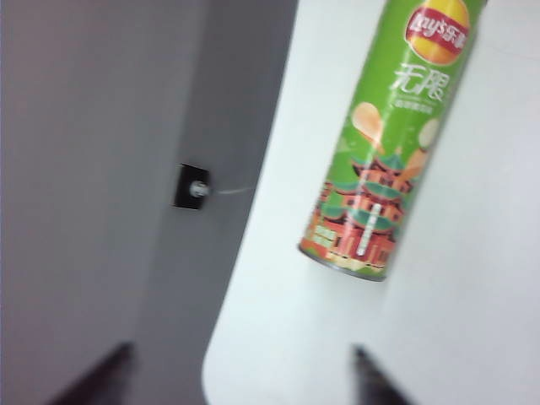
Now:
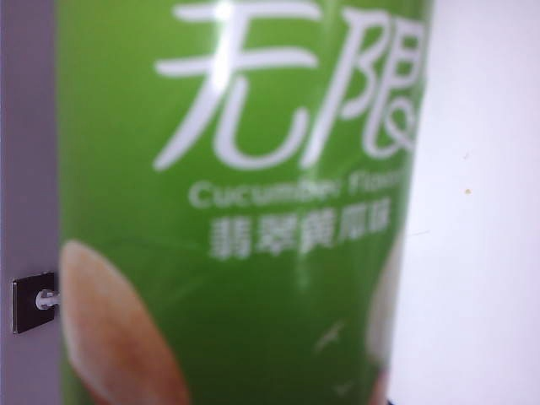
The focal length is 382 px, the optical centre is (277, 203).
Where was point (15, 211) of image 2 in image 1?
[193, 109]
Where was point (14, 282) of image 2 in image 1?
[181, 165]
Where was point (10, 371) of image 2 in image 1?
[162, 235]
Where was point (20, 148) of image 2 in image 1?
[206, 60]
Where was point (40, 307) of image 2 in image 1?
[193, 194]
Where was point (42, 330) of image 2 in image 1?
[190, 214]
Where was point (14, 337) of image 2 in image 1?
[171, 210]
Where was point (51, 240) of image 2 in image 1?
[211, 145]
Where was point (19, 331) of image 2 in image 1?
[176, 206]
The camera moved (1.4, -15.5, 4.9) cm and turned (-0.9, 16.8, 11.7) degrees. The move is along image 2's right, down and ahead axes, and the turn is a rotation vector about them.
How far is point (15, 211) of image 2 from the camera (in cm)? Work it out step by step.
In image 1: (193, 109)
Lens distortion: small
With the camera's turn undone = (193, 109) rotated by (0.9, -16.8, -11.7) degrees = (42, 124)
Parallax in y = 124 - 211 = -87 px
Pixels from centre = 124 - 203 = -79 px
Depth = (focal length × move down - pixels from centre × move ahead) / parallax = (382 × (-15.5) - (-79) × 4.9) / (-87) = (-5921 - (-387.1)) / (-87) = -5533.9 / (-87) = 63.6 cm
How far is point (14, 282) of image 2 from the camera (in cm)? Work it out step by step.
In image 1: (181, 165)
Lens distortion: small
With the camera's turn undone = (181, 165) rotated by (0.9, -16.8, -11.7) degrees = (41, 189)
Parallax in y = 189 - 282 = -93 px
Pixels from centre = 189 - 203 = -14 px
Depth = (focal length × move down - pixels from centre × move ahead) / parallax = (382 × (-15.5) - (-14) × 4.9) / (-93) = (-5921 - (-68.6)) / (-93) = -5852.4 / (-93) = 62.9 cm
